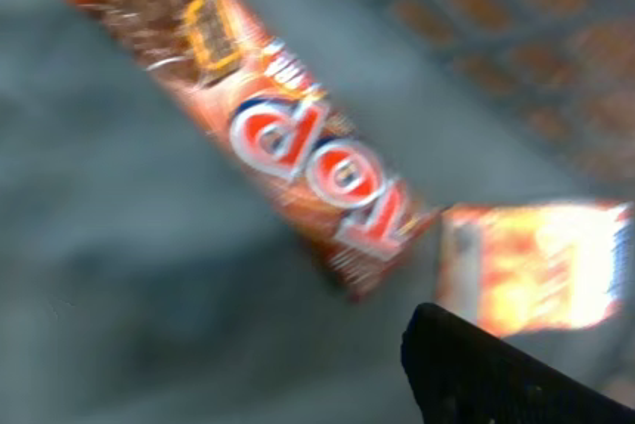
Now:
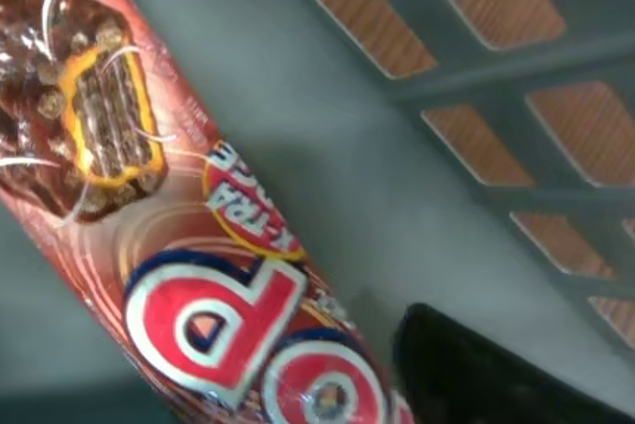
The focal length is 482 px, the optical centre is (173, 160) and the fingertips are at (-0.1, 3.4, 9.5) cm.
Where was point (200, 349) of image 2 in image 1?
[270, 152]
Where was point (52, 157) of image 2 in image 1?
[184, 57]
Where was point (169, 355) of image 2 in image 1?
[254, 156]
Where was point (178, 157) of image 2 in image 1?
[246, 50]
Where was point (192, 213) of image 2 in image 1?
[258, 79]
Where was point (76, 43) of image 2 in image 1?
out of view
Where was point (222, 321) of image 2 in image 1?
[280, 136]
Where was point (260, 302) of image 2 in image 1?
[300, 124]
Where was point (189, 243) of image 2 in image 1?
[258, 95]
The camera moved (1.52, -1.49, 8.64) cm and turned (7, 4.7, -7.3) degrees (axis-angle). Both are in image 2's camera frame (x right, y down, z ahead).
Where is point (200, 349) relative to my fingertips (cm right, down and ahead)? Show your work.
Same point in image 1: (270, 152)
Lens distortion: small
Without the rotation = (270, 152) rotated by (-7, -4.7, 7.3) degrees = (227, 221)
Parallax in y = 221 - 349 = -128 px
Pixels from centre = 221 - 160 = 61 px
Depth = (focal length * move down - pixels from centre * move ahead) / parallax = (482 * (-1.49) - 61 * 8.64) / (-128) = (-718.18 - 527.04) / (-128) = -1245.22 / (-128) = 9.7 cm
Right of the camera = (x - centre x) * depth / focal length = (200 - 173) * 9.7 / 482 = 0.5 cm
Down from the camera = (y - centre y) * depth / focal length = (349 - 160) * 9.7 / 482 = 3.8 cm
Offset = (right, down, depth) - fingertips = (0.5, 3.8, 9.7) - (-0.1, 3.4, 9.5) = (0.6, 0.4, 0.2) cm
If I closed now, would that point be between the fingertips? yes
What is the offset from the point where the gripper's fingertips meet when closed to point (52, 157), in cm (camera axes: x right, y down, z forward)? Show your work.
Same point in image 1: (184, 57)
Lens distortion: small
Without the rotation = (184, 57) rotated by (-7, -4.7, 7.3) degrees = (154, 117)
Parallax in x = 154 - 52 = 102 px
Pixels from centre = 154 - 173 = -19 px
Depth = (focal length * move right - pixels from centre * move ahead) / parallax = (482 * 1.52 - (-19) * 8.64) / 102 = (732.64 - (-164.16)) / 102 = 896.8 / 102 = 8.8 cm
Right of the camera = (x - centre x) * depth / focal length = (52 - 173) * 8.8 / 482 = -2.2 cm
Down from the camera = (y - centre y) * depth / focal length = (157 - 160) * 8.8 / 482 = -0.1 cm
Offset = (right, down, depth) - fingertips = (-2.2, -0.1, 8.8) - (-0.1, 3.4, 9.5) = (-2.1, -3.5, -0.7) cm
If I closed now, would that point be between the fingertips? no
